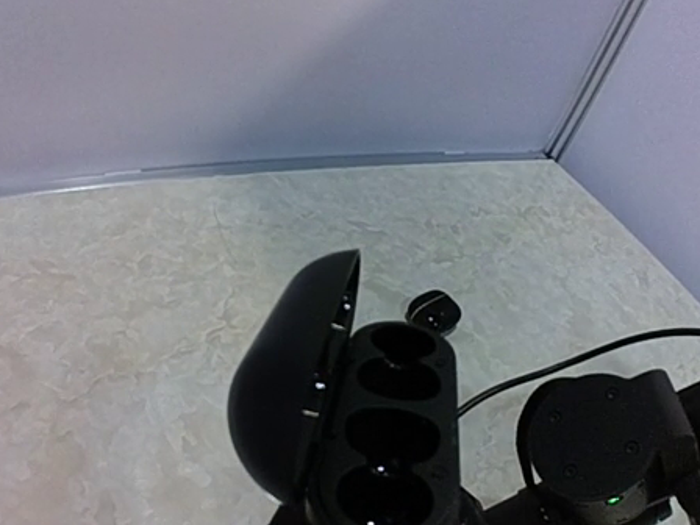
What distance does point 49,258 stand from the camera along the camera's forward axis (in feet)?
1.44

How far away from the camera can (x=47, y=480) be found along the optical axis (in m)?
0.30

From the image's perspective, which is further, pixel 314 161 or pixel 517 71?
pixel 517 71

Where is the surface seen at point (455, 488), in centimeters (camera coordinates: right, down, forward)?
(1.7, 3.6, 7.9)

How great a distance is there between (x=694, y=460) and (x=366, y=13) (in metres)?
0.57

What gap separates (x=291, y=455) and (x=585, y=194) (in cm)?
92.9

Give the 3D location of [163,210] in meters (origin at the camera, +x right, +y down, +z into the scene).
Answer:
(-0.196, -0.054, 0.535)

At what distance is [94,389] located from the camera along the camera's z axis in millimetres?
369

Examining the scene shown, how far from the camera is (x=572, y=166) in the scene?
3.260ft

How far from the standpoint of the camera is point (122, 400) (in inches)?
14.61

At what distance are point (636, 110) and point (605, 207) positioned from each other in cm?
19.8

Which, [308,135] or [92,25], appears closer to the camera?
[92,25]

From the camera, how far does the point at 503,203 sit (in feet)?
2.49

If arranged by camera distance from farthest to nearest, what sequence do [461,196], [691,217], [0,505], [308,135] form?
[691,217] > [461,196] > [308,135] > [0,505]

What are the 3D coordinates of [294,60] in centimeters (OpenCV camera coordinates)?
(-6.6, -23.5, 58.9)

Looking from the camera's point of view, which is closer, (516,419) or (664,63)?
(516,419)

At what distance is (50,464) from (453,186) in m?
0.61

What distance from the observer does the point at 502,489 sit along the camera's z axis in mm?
408

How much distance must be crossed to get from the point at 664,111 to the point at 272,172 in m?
0.69

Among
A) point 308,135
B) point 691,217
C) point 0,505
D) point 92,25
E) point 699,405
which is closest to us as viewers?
point 699,405

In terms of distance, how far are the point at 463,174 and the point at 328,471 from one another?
0.75m

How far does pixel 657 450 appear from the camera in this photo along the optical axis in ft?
0.61

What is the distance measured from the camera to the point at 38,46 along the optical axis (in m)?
0.42
